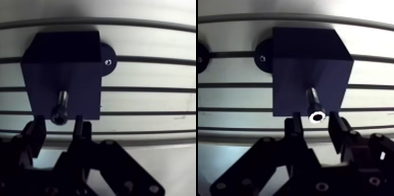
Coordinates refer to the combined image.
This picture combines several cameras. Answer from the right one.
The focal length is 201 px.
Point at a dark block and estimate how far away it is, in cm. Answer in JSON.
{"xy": [307, 62], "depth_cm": 17.3}
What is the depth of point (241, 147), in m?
0.364
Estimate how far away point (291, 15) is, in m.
0.215
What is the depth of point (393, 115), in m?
0.331
